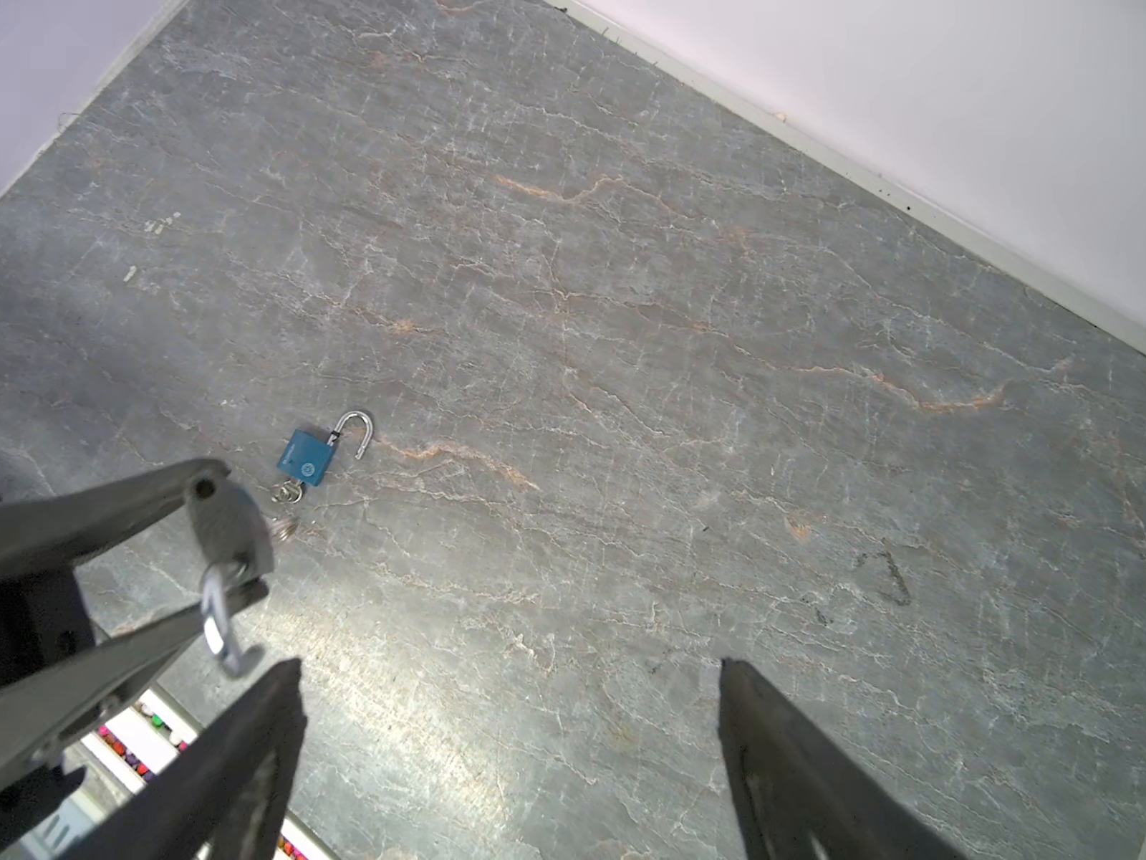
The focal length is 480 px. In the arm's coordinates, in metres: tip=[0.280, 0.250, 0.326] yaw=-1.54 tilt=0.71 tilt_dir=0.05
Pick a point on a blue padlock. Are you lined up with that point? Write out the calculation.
Blue padlock: at (302, 459)
Spot straight below the gripper: (511, 575)
Offset right in the picture ≈ -0.177 m
Offset up in the picture ≈ 0.091 m
Picture right, in the arm's axes = (cos(yaw), sin(yaw)) = (cos(-1.54), sin(-1.54)) = (0.031, -1.000)
Picture up, in the arm's axes = (-sin(yaw), cos(yaw)) = (1.000, 0.031)
Move = offset right × picture right + offset up × picture up = -0.177 × (0.031, -1.000) + 0.091 × (1.000, 0.031) = (0.086, 0.180) m
Target = tip + move = (0.280, 0.250) + (0.086, 0.180) = (0.366, 0.430) m
Distance to move = √(0.086² + 0.180²) = 0.199 m
Lined up (within 0.02 m)? 0.199 ≥ 0.02, so no
